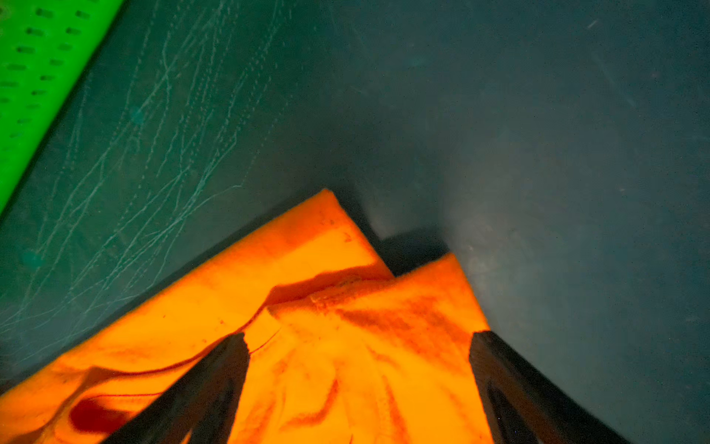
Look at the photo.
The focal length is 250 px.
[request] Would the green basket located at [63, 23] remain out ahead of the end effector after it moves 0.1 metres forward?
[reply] nope
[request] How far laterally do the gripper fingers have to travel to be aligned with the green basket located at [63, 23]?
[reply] left by 12.5 centimetres
